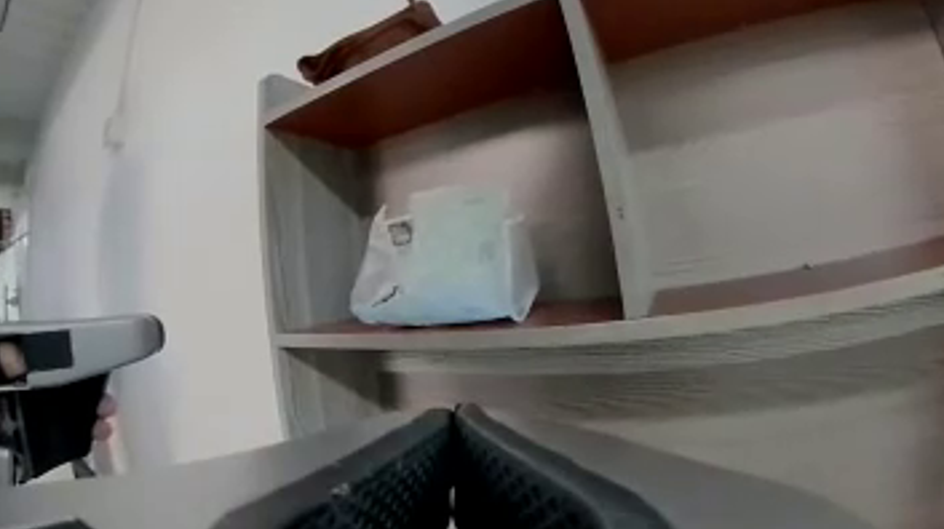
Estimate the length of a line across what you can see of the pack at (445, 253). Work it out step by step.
True span: about 9.7 cm
Edges: (445, 188), (445, 324)
Span in the image = 324 - 188 = 136 px
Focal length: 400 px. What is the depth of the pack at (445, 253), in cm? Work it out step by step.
Distance = focal length * true span / span in the image = 400 * 9.7 / 136 = 28.5 cm
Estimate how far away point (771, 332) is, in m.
0.26
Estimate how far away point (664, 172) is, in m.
0.32
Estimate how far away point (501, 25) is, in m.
0.27
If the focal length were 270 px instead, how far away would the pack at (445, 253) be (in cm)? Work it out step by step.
Distance = focal length * true span / span in the image = 270 * 9.7 / 136 = 19.3 cm
